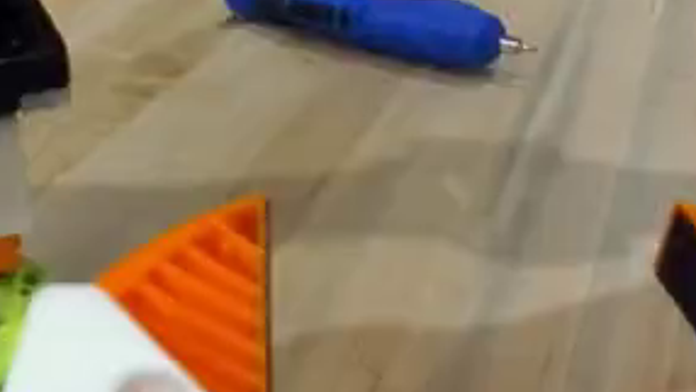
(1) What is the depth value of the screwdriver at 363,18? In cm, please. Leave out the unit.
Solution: 61.0
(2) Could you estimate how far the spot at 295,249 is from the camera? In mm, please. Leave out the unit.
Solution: 448
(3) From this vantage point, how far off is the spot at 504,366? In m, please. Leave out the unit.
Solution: 0.395
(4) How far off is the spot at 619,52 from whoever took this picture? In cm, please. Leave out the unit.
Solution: 65.7
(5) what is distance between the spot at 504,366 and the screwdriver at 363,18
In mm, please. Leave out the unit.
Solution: 296
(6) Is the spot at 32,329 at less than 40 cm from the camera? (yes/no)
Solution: Yes.
